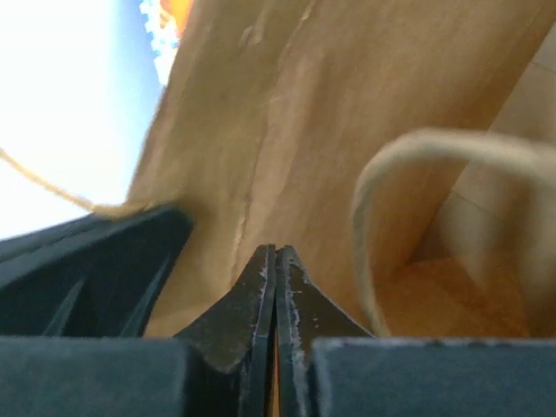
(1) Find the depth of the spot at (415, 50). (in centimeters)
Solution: 20.6 centimeters from the camera.
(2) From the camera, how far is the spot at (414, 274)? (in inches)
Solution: 14.6 inches, roughly.
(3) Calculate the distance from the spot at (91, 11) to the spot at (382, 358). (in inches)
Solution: It comes to 25.4 inches.
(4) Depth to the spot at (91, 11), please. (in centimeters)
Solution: Its depth is about 58.1 centimeters.
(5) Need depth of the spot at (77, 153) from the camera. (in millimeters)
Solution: About 585 millimeters.
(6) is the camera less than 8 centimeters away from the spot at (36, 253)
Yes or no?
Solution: No
